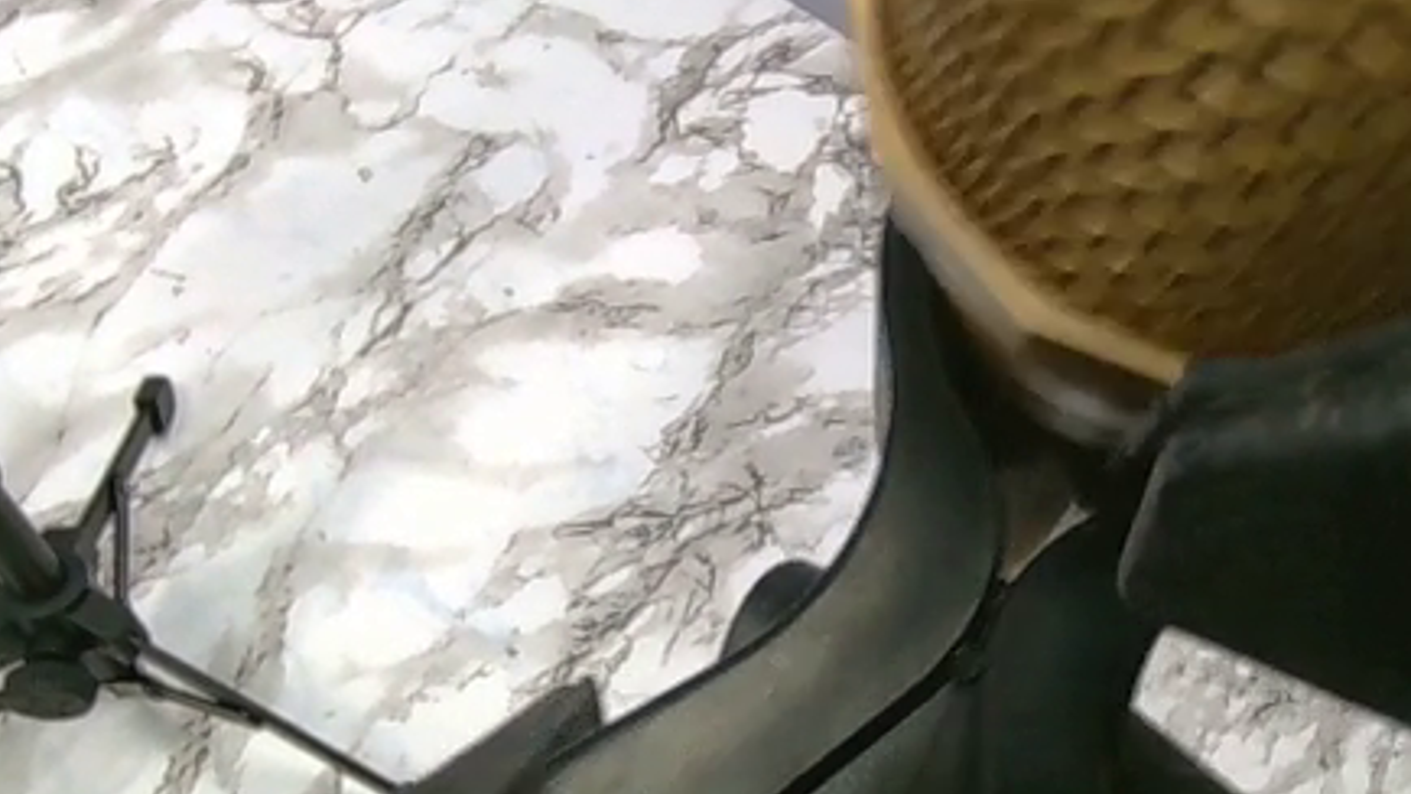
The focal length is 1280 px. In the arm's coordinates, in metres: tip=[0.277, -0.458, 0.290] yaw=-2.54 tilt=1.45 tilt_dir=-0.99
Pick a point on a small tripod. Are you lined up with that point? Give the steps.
Small tripod: at (56, 629)
Spot straight below the gripper: (838, 722)
Gap right in the picture ≈ -0.185 m
Gap up in the picture ≈ 0.104 m
Picture right, in the arm's axes = (cos(yaw), sin(yaw)) = (cos(-2.54), sin(-2.54)) = (-0.824, -0.566)
Picture up, in the arm's axes = (-sin(yaw), cos(yaw)) = (0.566, -0.824)
Move = gap right × picture right + gap up × picture up = -0.185 × (-0.824, -0.566) + 0.104 × (0.566, -0.824) = (0.211, 0.019) m
Goal = tip + move = (0.277, -0.458) + (0.211, 0.019) = (0.488, -0.439) m
Length of the move = √(0.211² + 0.019²) = 0.212 m
Lined up (within 0.02 m)? 0.212 ≥ 0.02, so no
